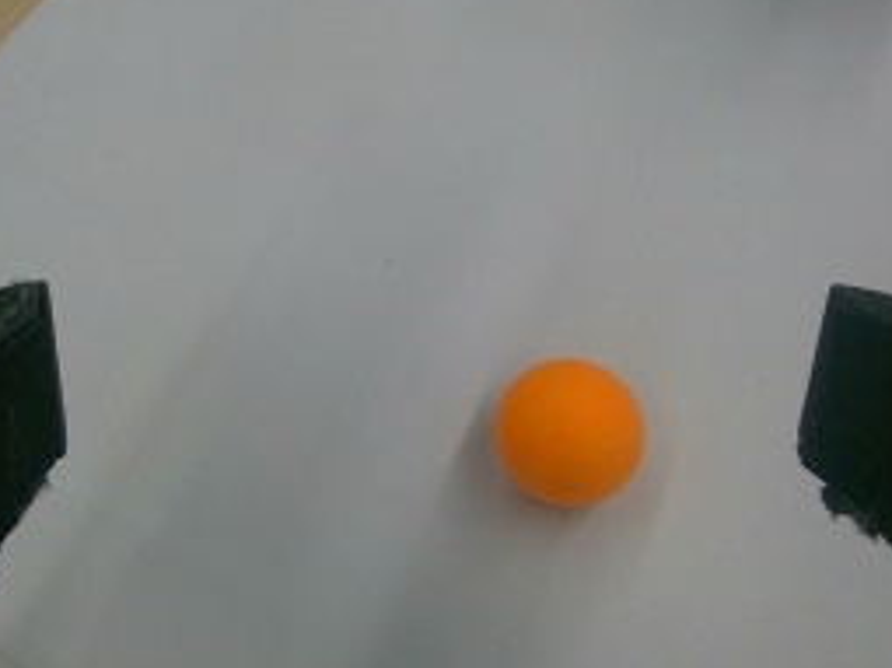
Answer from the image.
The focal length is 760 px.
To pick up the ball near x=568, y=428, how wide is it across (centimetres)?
Roughly 4.0 cm.
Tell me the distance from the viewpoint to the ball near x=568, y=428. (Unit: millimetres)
Close to 198 mm.
